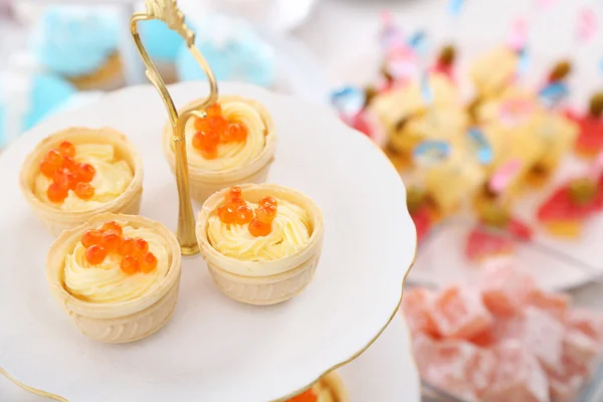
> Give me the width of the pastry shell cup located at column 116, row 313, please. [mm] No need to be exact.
49 millimeters.
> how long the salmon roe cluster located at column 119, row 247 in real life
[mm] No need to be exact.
28 millimeters.
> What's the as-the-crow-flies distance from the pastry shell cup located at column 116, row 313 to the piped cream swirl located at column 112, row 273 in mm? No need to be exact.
16 millimeters.
